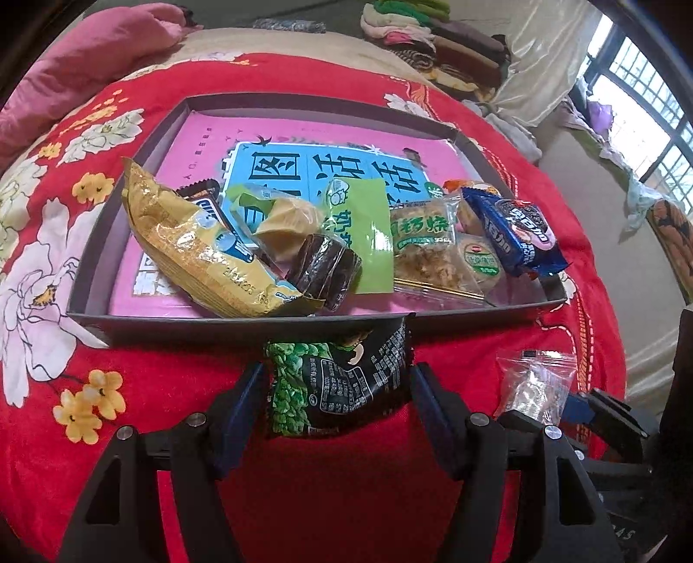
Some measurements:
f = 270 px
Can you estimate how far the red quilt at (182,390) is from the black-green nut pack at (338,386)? 6.7cm
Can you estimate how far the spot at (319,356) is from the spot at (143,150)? 18.1cm
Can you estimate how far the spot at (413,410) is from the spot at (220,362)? 9.4cm
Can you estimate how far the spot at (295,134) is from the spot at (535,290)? 23.8cm
